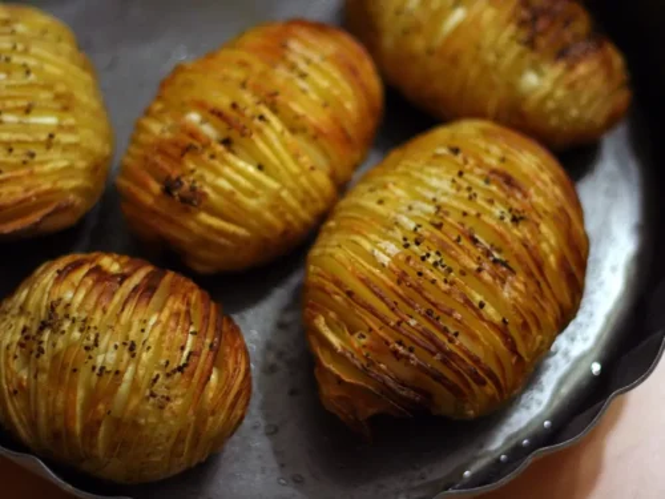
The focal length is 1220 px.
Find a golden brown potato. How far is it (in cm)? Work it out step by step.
Position in the image: (443, 276)
Endpoints: (337, 414), (544, 151)
Size in the image = √((544 − 337)² + (414 − 151)²) = 335 px
Real size ≈ 8.8 cm
Distance from the camera = focal length × real size / size in the image = 1220 × 8.8 / 335 = 32.0 cm
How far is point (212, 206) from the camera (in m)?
0.331
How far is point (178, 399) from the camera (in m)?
0.304
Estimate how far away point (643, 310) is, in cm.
35.6
